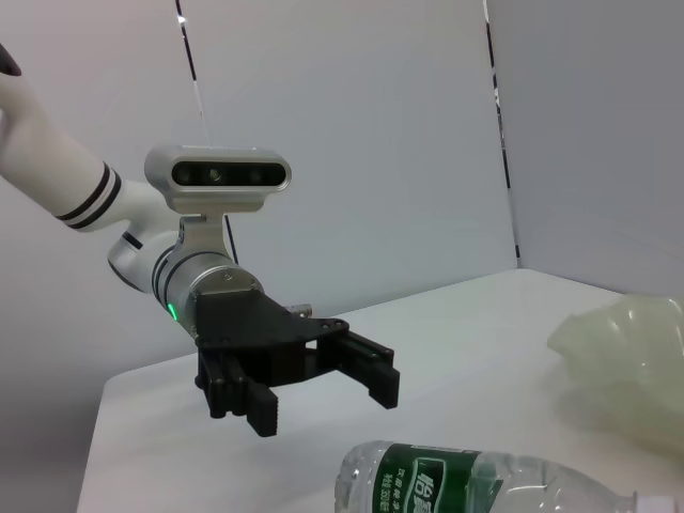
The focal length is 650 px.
<question>So how far away from us is the spot at pixel column 529, row 222 in this picture? Spell it out.</question>
<answer>ninety-one centimetres</answer>
<question>I'd like the distance from the camera to the spot at pixel column 230, row 358. Spell it out.</question>
<answer>thirty-three centimetres</answer>
<question>Given the spot at pixel column 428, row 320 and the spot at pixel column 586, row 342, return the one closer to the camera.</question>
<answer>the spot at pixel column 586, row 342</answer>
<question>Checking: how far is the spot at pixel column 532, row 111 from the spot at pixel column 529, row 222? Spell it out.</question>
<answer>sixteen centimetres</answer>
<question>Say the depth of the spot at pixel column 416, row 153. Spell it out.</question>
<answer>ninety centimetres</answer>
